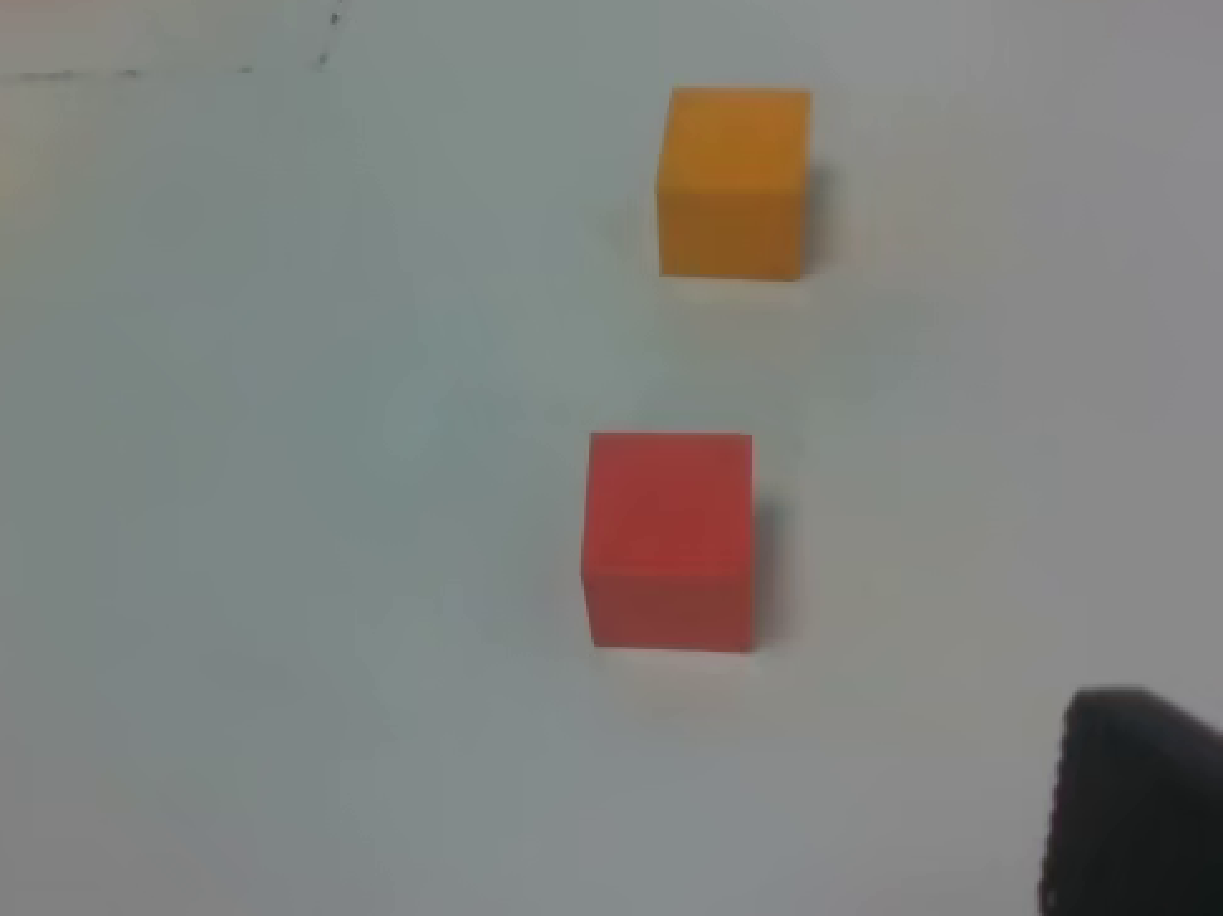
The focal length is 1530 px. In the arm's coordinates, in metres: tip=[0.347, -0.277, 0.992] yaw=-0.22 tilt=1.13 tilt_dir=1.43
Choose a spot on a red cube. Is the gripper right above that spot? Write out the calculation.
Red cube: at (670, 537)
Where the gripper would land: below the picture
Error right in the picture ≈ 0.032 m
Error up in the picture ≈ 0.158 m
Picture right, in the arm's axes = (cos(yaw), sin(yaw)) = (cos(-0.22), sin(-0.22)) = (0.976, -0.218)
Picture up, in the arm's axes = (-sin(yaw), cos(yaw)) = (0.218, 0.976)
Move = error right × picture right + error up × picture up = 0.032 × (0.976, -0.218) + 0.158 × (0.218, 0.976) = (0.066, 0.147) m
Goal = tip + move = (0.347, -0.277) + (0.066, 0.147) = (0.413, -0.130) m
Length of the move = √(0.066² + 0.147²) = 0.161 m
Lined up (within 0.02 m)? 0.161 ≥ 0.02, so no
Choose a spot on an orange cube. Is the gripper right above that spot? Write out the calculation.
Orange cube: at (738, 179)
Where the gripper would land: below the picture
Error right in the picture ≈ 0.066 m
Error up in the picture ≈ 0.270 m
Picture right, in the arm's axes = (cos(yaw), sin(yaw)) = (cos(-0.22), sin(-0.22)) = (0.976, -0.218)
Picture up, in the arm's axes = (-sin(yaw), cos(yaw)) = (0.218, 0.976)
Move = error right × picture right + error up × picture up = 0.066 × (0.976, -0.218) + 0.270 × (0.218, 0.976) = (0.123, 0.249) m
Goal = tip + move = (0.347, -0.277) + (0.123, 0.249) = (0.470, -0.028) m
Length of the move = √(0.123² + 0.249²) = 0.278 m
Lined up (within 0.02 m)? 0.278 ≥ 0.02, so no
